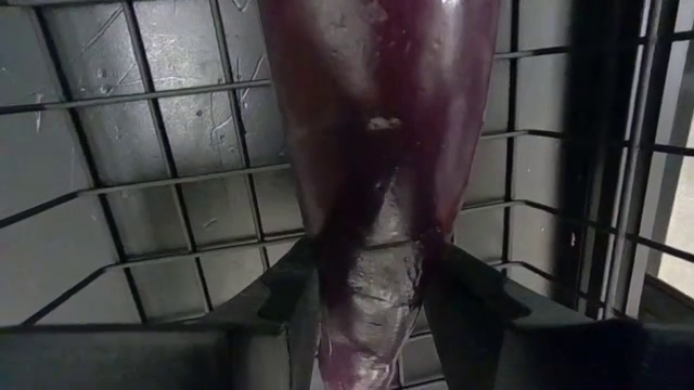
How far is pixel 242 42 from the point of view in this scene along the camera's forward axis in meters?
0.116

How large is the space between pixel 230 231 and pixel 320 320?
0.186 ft

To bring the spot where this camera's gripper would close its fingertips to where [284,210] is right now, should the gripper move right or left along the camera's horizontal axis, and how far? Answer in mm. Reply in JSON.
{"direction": "left", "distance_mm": 34}

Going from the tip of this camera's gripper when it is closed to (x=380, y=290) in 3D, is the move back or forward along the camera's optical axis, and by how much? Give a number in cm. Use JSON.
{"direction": "back", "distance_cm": 2.6}

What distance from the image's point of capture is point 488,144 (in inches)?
5.52

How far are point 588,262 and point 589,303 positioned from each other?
21mm

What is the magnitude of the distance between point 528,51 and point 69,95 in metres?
0.160

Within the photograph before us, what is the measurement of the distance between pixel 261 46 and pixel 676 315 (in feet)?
0.751

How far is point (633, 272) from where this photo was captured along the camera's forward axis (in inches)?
5.90

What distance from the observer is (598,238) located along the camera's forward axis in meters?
0.150

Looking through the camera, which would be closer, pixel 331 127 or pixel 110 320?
pixel 331 127

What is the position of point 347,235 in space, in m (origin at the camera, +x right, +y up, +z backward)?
(0.001, -0.010, -0.078)

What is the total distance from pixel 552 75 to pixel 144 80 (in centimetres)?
14.8

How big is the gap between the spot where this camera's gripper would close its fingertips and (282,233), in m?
0.046

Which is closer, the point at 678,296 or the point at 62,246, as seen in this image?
the point at 62,246

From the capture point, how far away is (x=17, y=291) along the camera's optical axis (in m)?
0.128

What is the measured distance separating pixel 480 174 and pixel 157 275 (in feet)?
0.440

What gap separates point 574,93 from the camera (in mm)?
138

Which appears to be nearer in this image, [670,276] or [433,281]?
[433,281]

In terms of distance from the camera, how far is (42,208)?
0.395 feet

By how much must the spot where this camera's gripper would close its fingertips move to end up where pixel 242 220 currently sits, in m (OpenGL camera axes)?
(-0.050, 0.008, -0.025)

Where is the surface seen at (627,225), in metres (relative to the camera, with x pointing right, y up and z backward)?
(0.115, -0.014, -0.142)

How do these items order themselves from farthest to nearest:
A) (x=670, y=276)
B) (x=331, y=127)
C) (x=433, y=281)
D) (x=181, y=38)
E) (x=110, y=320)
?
1. (x=670, y=276)
2. (x=110, y=320)
3. (x=181, y=38)
4. (x=433, y=281)
5. (x=331, y=127)

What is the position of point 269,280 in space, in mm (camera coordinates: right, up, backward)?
(-16, -18, -74)

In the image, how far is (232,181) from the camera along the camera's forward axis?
0.423 ft

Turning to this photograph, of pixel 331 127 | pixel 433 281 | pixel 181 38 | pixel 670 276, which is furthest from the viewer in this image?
pixel 670 276

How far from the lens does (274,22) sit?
0.208 ft
